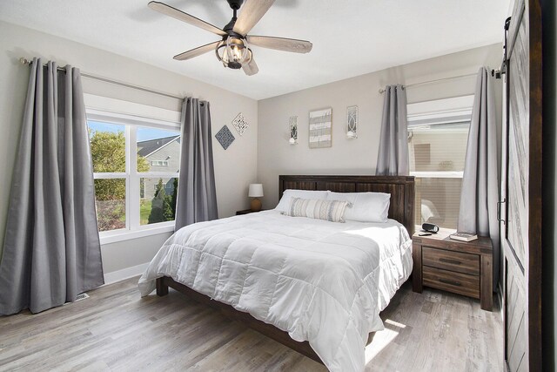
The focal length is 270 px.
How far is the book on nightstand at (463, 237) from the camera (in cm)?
265.4
